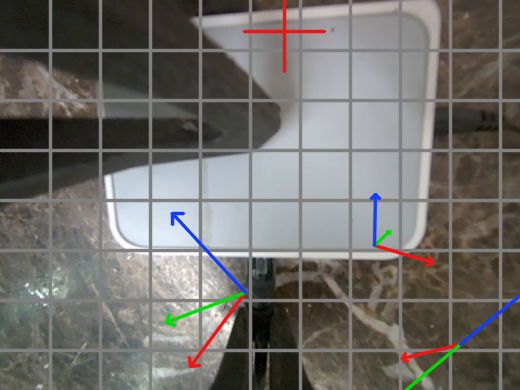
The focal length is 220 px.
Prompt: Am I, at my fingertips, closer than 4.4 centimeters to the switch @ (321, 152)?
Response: no

